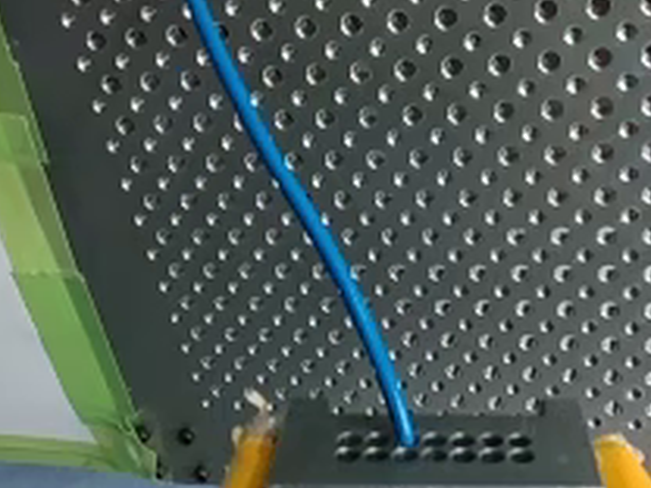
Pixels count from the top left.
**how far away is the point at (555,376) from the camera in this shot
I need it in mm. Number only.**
457

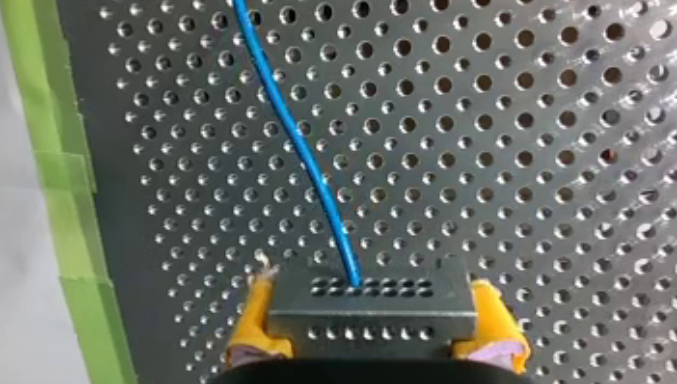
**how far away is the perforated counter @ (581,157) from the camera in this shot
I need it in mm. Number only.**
291

